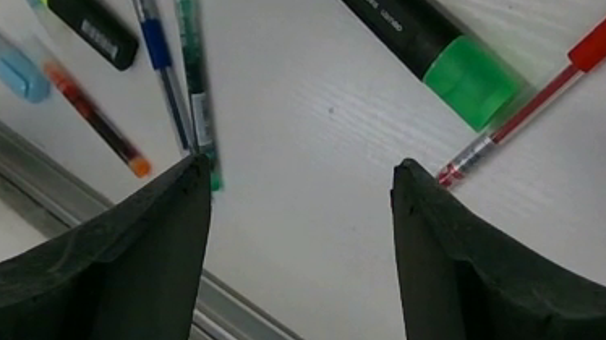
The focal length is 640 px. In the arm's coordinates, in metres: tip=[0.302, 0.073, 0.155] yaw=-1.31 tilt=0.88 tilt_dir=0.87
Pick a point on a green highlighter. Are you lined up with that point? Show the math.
Green highlighter: pixel (415, 28)
Spot straight below the gripper: (494, 88)
Error right in the picture: about -0.035 m
Error up in the picture: about 0.022 m
Picture right, in the arm's axes = (cos(yaw), sin(yaw)) = (cos(-1.31), sin(-1.31)) = (0.258, -0.966)
Picture up, in the arm's axes = (-sin(yaw), cos(yaw)) = (0.966, 0.258)
Move = error right * picture right + error up * picture up = -0.035 * (0.258, -0.966) + 0.022 * (0.966, 0.258) = (0.012, 0.039) m
New position = tip + move = (0.302, 0.073) + (0.012, 0.039) = (0.314, 0.112) m
Length of the move = sqrt(0.012^2 + 0.039^2) = 0.041 m
Lined up (within 0.02 m)? 0.041 >= 0.02, so no
